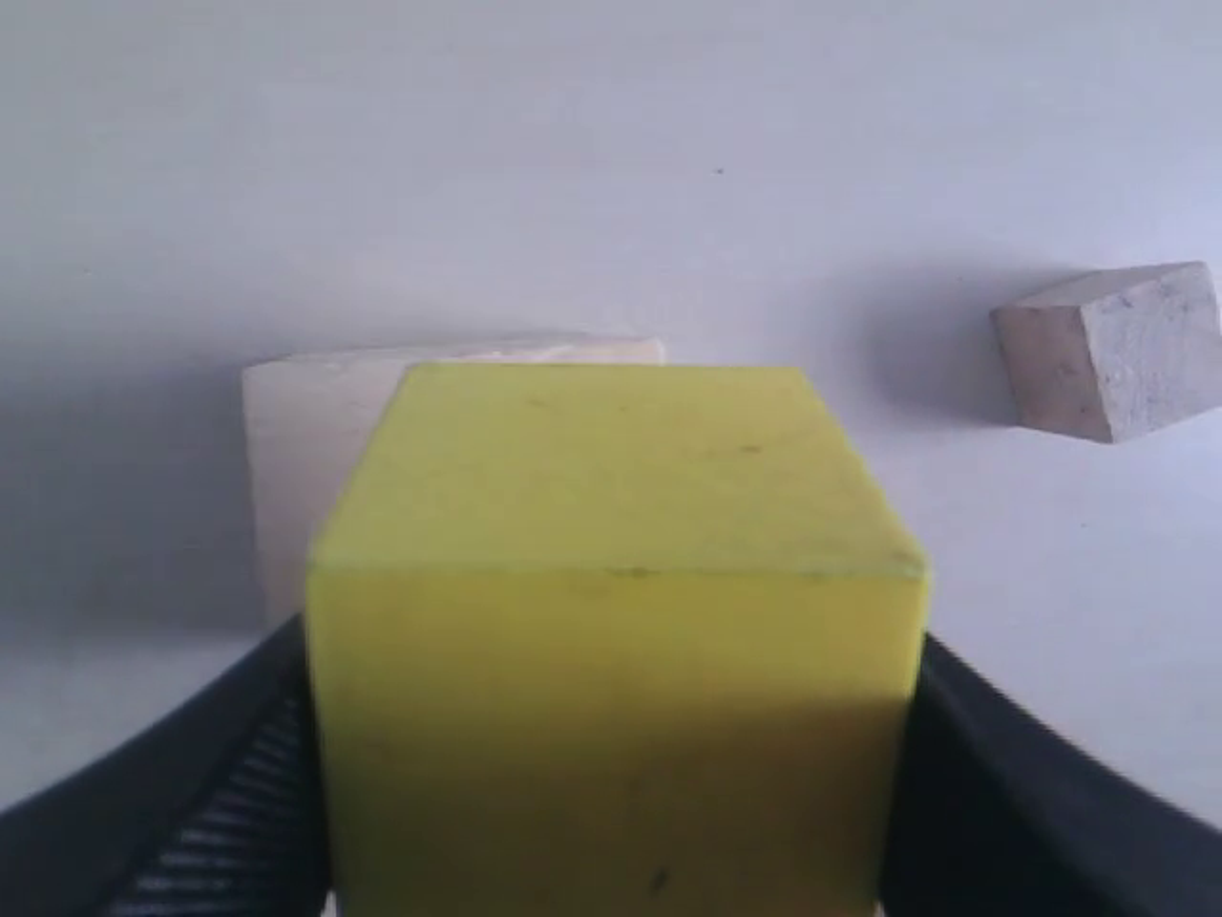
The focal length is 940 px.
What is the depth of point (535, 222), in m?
0.26
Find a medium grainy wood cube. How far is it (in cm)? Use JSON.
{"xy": [1114, 352], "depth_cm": 24.8}
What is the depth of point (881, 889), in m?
0.10
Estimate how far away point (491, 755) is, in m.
0.09
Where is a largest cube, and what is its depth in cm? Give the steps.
Pixel: (617, 616)
Edge pixels: (310, 640), (919, 640)
Span in pixels = 919 - 310 = 609 px
Physical span ≈ 5.3 cm
Distance = focal length × physical span / span in pixels = 940 × 5.3 / 609 = 8.2 cm
